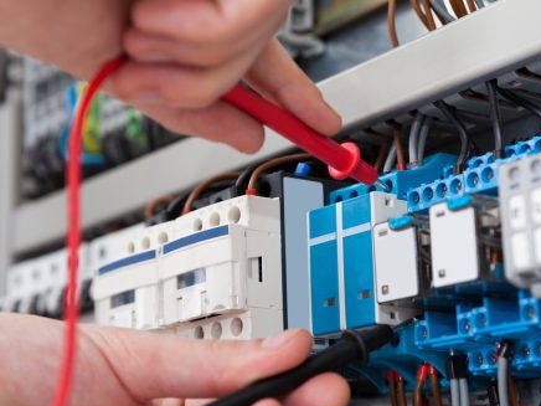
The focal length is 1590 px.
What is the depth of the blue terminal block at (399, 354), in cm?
54.0
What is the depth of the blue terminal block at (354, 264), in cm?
54.6
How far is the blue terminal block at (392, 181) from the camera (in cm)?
55.7
